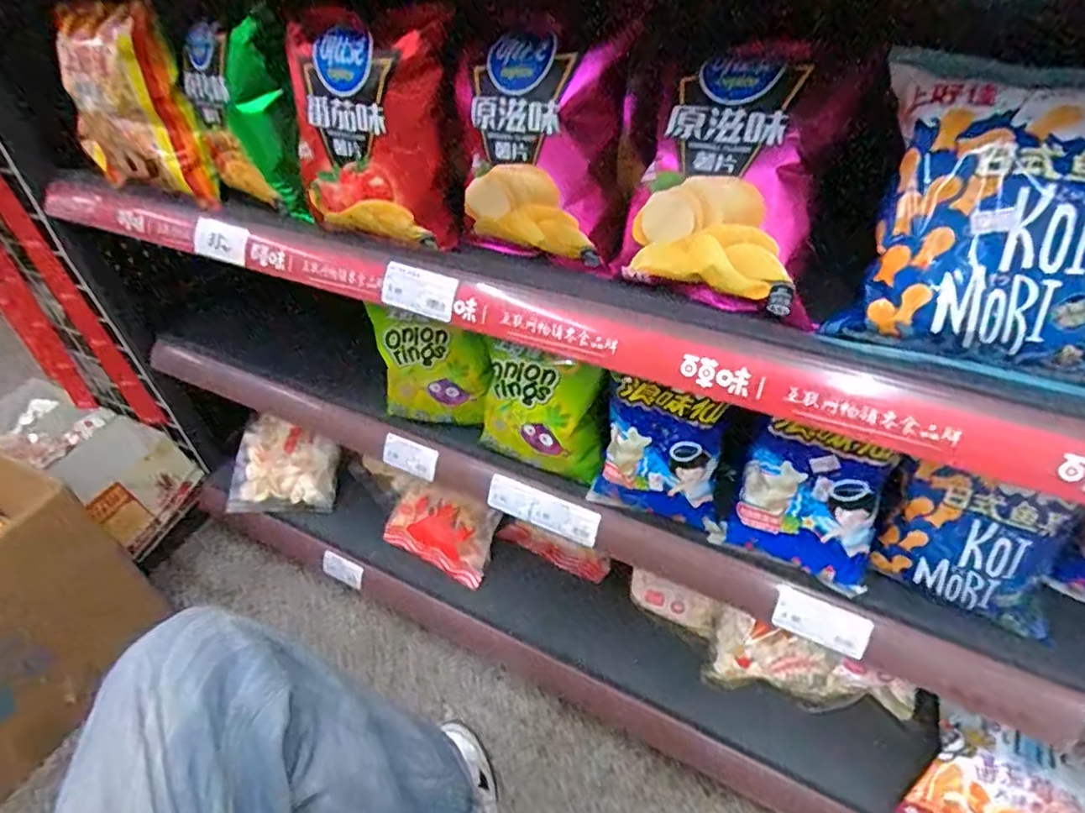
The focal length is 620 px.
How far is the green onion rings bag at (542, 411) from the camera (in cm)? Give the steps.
Edge pixels: (488, 338), (588, 485)
True size ≈ 18.7 cm
Apparent size = √((588 - 488)² + (485 - 338)²) = 178 px
Distance from the camera = focal length × true size / apparent size = 620 × 18.7 / 178 = 65.1 cm
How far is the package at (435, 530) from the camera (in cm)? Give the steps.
Edge pixels: (395, 506), (489, 559)
True size ≈ 17.6 cm
Apparent size = √((489 - 395)² + (559 - 506)²) = 108 px
Distance from the camera = focal length × true size / apparent size = 620 × 17.6 / 108 = 101.0 cm
